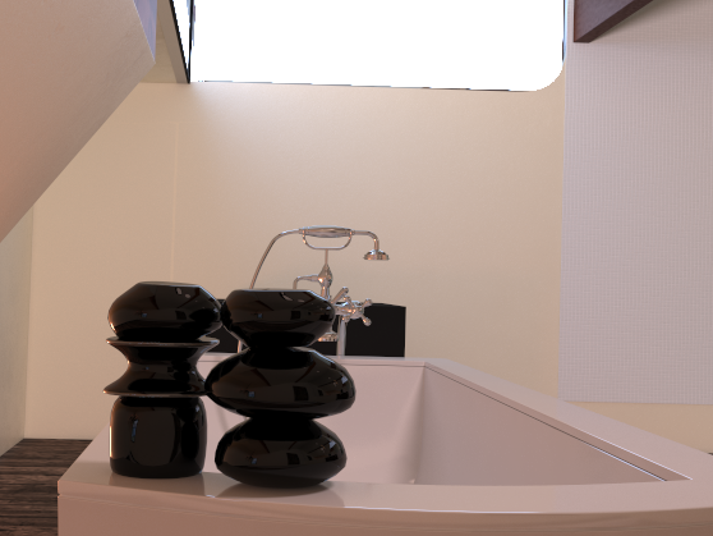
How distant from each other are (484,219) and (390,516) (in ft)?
16.9

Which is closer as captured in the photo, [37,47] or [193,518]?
[193,518]

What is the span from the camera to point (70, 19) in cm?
242

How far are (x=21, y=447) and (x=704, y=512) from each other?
4.91m

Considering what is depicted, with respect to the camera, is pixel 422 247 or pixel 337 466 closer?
pixel 337 466

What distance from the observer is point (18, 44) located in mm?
2229

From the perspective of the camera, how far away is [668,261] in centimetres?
625

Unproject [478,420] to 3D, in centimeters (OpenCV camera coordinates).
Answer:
(26, 32, 243)

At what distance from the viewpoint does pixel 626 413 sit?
623 centimetres

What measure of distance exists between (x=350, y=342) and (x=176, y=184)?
5.20ft

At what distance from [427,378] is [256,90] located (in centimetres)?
328

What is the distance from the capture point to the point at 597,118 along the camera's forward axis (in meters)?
6.23

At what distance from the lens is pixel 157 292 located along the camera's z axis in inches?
46.3

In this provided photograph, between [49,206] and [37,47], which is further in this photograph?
[49,206]

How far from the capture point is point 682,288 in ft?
20.5

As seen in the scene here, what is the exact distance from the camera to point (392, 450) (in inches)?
122

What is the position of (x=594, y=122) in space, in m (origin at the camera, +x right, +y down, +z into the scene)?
(1.28, -0.79, 6.23)

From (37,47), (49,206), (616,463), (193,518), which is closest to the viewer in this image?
(193,518)

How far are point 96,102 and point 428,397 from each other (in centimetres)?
127

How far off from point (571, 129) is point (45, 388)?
3.14m

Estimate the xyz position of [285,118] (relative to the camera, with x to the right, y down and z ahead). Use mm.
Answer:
(-381, -802, 6048)

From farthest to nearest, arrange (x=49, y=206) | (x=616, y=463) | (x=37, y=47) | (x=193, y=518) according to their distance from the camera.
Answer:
1. (x=49, y=206)
2. (x=37, y=47)
3. (x=616, y=463)
4. (x=193, y=518)

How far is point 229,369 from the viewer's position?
44.5 inches
